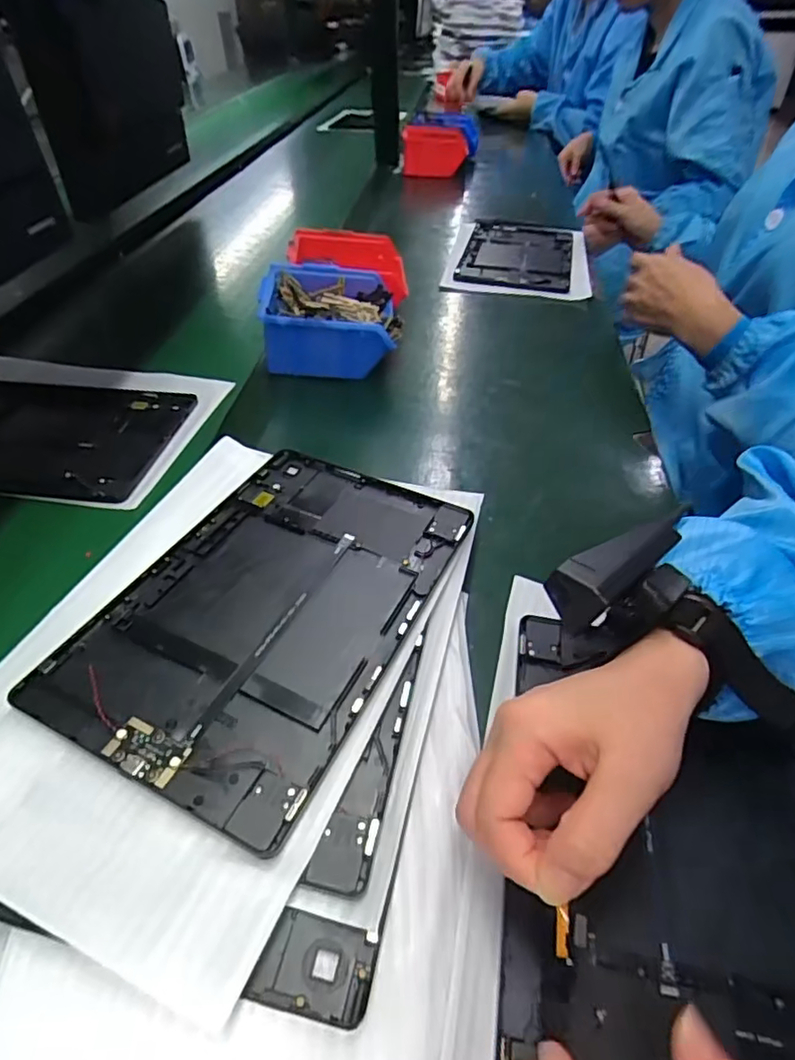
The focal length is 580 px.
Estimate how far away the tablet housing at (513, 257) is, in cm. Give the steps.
Opposite edges: (462, 252), (571, 267)
Real size ~ 15.6 cm
Size in the image = sqrt((571 - 462)**2 + (267 - 252)**2) = 110 px
Distance = focal length * real size / size in the image = 580 * 15.6 / 110 = 82.3 cm
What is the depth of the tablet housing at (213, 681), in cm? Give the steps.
Opposite edges: (333, 464), (139, 784)
Real size ~ 22.5 cm
Size in the image = sqrt((333 - 139)**2 + (784 - 464)**2) = 374 px
Distance = focal length * real size / size in the image = 580 * 22.5 / 374 = 34.9 cm
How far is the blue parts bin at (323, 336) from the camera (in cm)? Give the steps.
Opposite edges: (258, 318), (396, 318)
Real size ~ 14.8 cm
Size in the image = 396 - 258 = 138 px
Distance = focal length * real size / size in the image = 580 * 14.8 / 138 = 62.2 cm
